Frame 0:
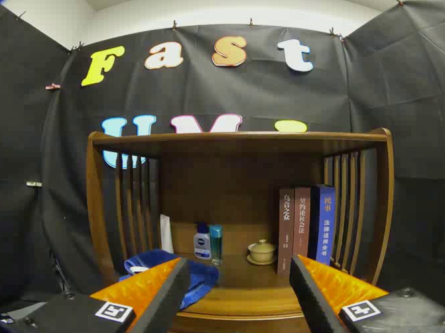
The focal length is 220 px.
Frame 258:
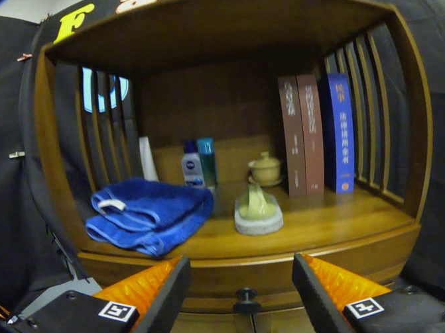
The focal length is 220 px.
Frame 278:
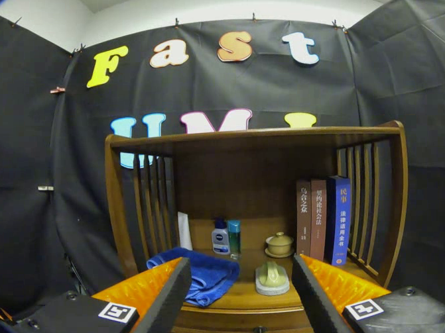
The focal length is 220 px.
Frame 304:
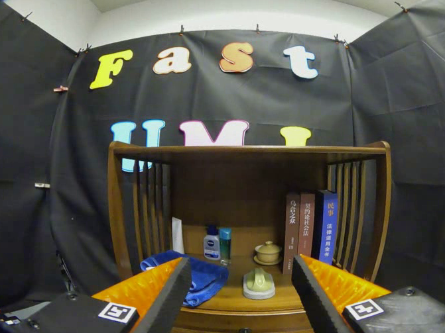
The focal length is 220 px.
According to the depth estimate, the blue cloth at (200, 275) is 43.3 cm from the camera.
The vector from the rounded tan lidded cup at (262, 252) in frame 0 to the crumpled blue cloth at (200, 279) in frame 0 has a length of 21.3 cm.
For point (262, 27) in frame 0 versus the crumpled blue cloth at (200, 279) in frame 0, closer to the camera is the crumpled blue cloth at (200, 279) in frame 0.
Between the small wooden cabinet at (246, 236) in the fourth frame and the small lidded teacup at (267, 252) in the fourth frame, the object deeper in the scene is the small wooden cabinet.
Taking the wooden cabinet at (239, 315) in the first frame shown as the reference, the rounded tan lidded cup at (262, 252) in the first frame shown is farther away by 22.9 cm.
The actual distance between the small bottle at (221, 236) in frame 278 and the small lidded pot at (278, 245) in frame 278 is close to 17.4 cm.
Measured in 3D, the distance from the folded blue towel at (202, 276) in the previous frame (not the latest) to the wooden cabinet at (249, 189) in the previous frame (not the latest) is 35.0 cm.
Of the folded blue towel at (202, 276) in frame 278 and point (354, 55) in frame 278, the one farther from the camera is point (354, 55) in frame 278.
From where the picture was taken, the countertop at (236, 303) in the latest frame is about 38.1 cm away.
